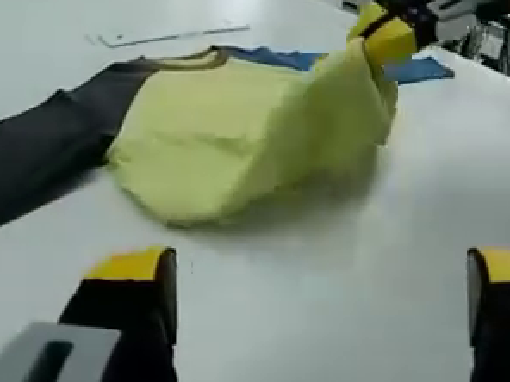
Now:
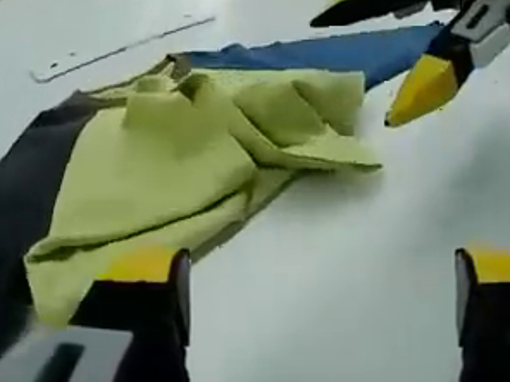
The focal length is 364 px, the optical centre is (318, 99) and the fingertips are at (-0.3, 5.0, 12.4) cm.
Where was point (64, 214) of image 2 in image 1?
[126, 139]
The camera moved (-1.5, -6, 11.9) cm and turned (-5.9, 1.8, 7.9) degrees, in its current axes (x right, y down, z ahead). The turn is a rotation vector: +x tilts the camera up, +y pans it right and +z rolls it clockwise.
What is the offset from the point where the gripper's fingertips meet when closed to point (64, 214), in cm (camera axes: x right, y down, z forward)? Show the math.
Same point in image 1: (126, 139)
Lens distortion: too large to triangulate
Depth by eye ~ 18.6 cm
Right of the camera ~ -16.6 cm
Down from the camera ~ 7.5 cm
Offset = (right, down, depth) - fingertips = (-16.6, 7.5, 18.6) - (-0.3, 5.0, 12.4) = (-16.3, 2.5, 6.2) cm
Between the fingers? no
